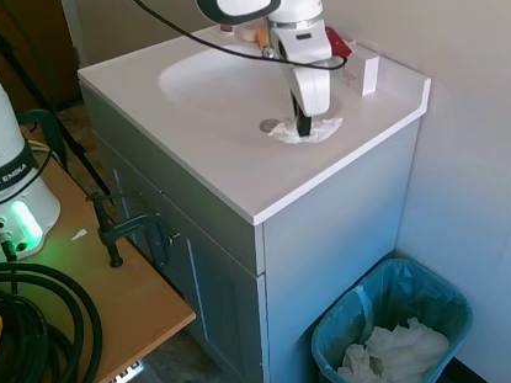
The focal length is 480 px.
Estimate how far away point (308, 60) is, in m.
0.658
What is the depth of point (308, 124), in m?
0.801
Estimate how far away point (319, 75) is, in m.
0.668
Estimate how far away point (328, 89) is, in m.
0.679
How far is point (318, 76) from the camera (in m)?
0.668
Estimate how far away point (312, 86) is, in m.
0.670
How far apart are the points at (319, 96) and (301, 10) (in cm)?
12.1
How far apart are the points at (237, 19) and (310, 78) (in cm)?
12.5
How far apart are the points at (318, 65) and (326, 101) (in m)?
0.053
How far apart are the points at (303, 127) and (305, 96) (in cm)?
13.4
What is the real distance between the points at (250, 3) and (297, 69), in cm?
10.8
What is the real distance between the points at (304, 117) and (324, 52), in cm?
15.6
